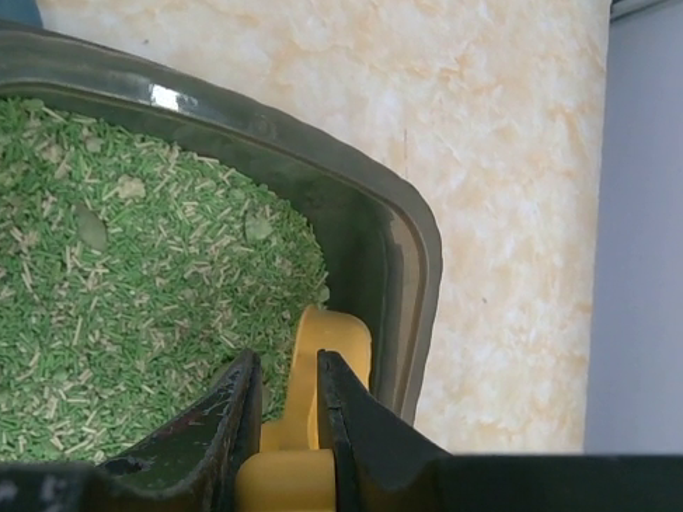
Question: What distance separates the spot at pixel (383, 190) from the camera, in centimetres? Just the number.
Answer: 23.1

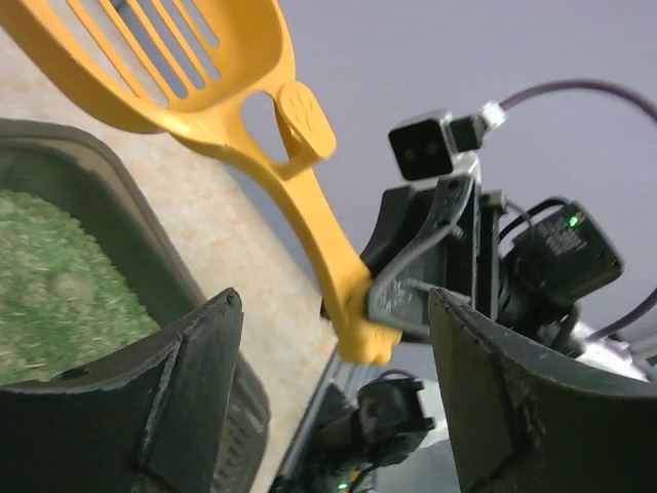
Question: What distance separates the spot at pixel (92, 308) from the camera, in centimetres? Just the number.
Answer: 33.9

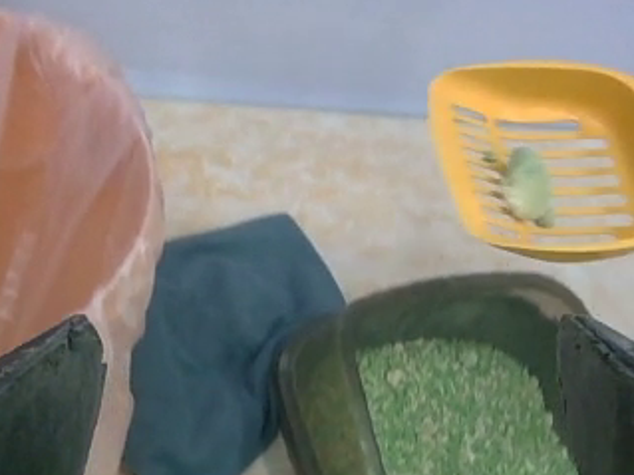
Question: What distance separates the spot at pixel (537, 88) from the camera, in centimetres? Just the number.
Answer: 37.2

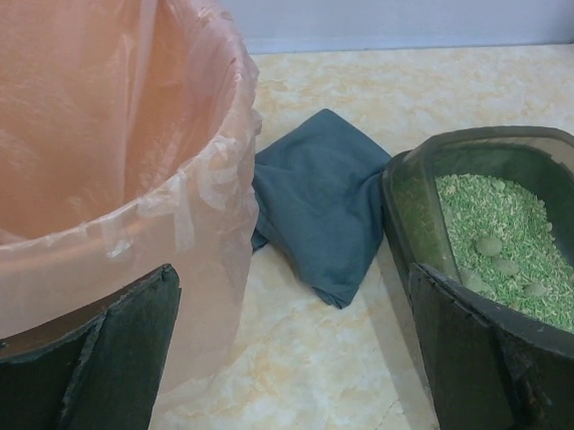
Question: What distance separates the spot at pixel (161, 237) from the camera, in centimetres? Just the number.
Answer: 17.9

